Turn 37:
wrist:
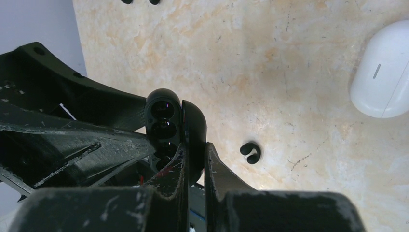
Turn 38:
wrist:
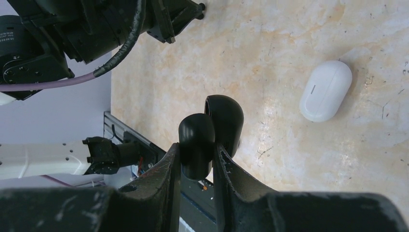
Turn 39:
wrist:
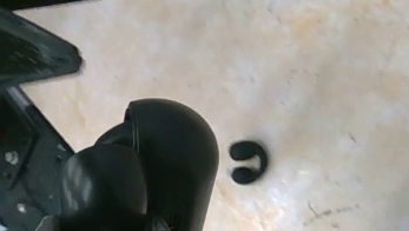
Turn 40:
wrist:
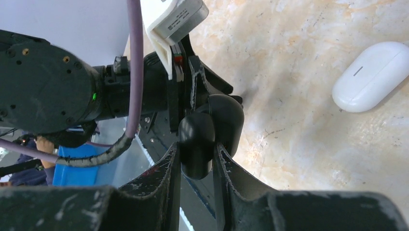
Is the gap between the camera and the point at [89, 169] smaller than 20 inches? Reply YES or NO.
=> NO
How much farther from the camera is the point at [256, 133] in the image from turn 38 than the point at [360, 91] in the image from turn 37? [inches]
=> 6.0 inches
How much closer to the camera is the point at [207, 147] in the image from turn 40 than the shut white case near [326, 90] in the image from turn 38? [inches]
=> 3.4 inches
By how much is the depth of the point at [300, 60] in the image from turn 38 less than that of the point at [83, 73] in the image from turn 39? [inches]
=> 7.8 inches
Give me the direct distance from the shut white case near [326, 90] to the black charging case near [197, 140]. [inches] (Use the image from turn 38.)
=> 6.4 inches
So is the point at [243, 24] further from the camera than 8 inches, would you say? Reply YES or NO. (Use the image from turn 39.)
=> YES
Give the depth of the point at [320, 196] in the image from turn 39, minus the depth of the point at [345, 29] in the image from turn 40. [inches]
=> 2.8 inches
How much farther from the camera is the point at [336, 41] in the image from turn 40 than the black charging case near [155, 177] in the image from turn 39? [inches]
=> 3.6 inches
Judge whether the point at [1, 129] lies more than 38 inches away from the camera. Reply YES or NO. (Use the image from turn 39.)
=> NO
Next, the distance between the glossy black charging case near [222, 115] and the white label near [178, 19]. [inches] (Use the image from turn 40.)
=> 3.2 inches
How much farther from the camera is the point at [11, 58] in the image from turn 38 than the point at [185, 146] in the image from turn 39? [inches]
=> 2.9 inches
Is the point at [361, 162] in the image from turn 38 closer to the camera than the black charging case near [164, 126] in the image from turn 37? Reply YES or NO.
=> NO
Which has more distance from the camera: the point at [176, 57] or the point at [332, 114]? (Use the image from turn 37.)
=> the point at [176, 57]
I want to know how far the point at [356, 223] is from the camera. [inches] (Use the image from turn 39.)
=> 10.7 inches
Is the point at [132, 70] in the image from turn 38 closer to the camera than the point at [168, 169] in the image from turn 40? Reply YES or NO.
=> NO
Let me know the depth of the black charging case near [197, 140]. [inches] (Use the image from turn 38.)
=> 4.9 inches
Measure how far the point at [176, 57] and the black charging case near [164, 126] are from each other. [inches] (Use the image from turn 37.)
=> 8.4 inches
